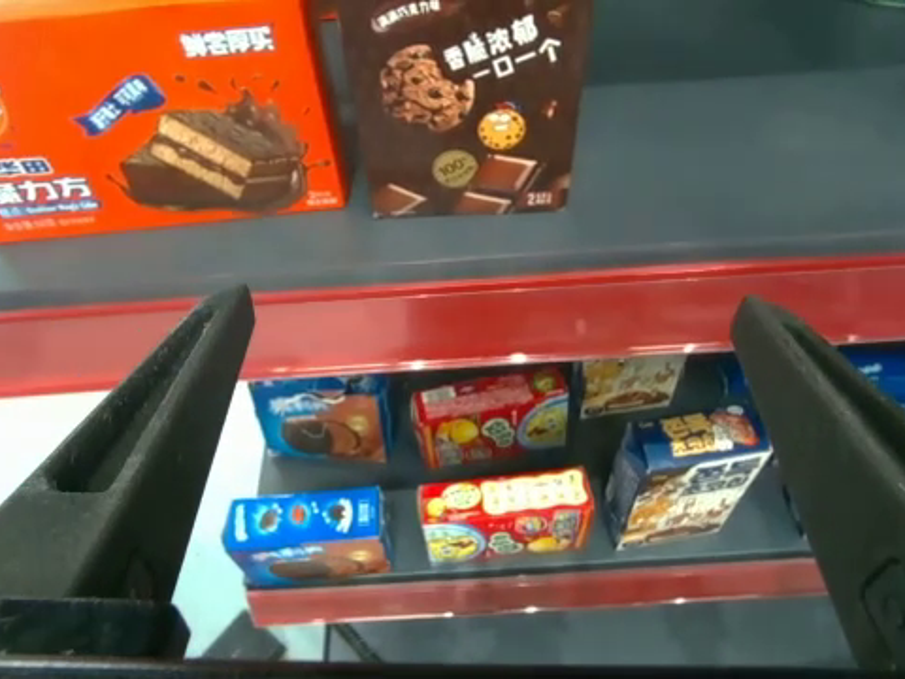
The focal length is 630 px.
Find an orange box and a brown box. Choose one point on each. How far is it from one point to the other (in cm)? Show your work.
Orange box: at (100, 115), depth ≈ 24.4 cm
Brown box: at (466, 66), depth ≈ 22.1 cm
Difference across the image ≈ 14.2 cm
Depth difference = 24.4 − 22.1 = 2.3 cm
Distance = √(difference across the image² + depth difference²) = √(14.2² + 2.3²) = 14.4 cm
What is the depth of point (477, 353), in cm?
27.2
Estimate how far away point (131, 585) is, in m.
0.081
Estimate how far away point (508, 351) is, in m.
0.273
